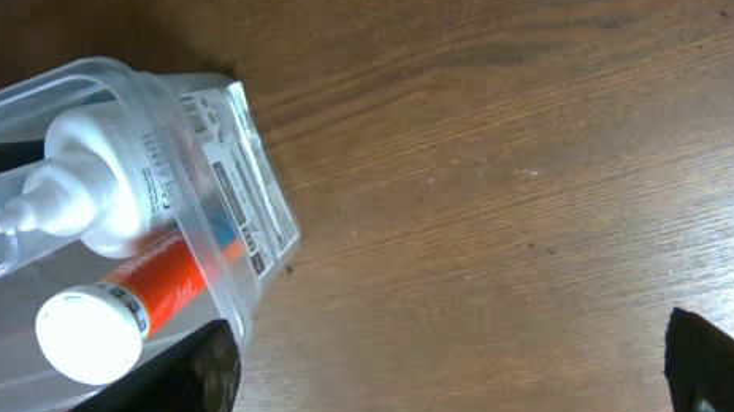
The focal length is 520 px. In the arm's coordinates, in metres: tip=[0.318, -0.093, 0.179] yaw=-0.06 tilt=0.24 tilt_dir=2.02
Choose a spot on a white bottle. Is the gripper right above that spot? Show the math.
White bottle: pixel (92, 194)
Where the gripper would land: (474, 148)
Error right in the image ≈ -0.134 m
Error up in the image ≈ 0.000 m
Image right, in the arm's axes = (cos(yaw), sin(yaw)) = (cos(-0.06), sin(-0.06)) = (0.998, -0.060)
Image up, in the arm's axes = (-sin(yaw), cos(yaw)) = (0.060, 0.998)
Move = error right · image right + error up · image up = -0.134 · (0.998, -0.060) + 0.000 · (0.060, 0.998) = (-0.134, 0.008) m
New position = tip + move = (0.318, -0.093) + (-0.134, 0.008) = (0.184, -0.085) m
Distance to move = √((-0.134)² + 0.008²) = 0.134 m
Lined up (within 0.02 m)? 0.134 ≥ 0.02, so no
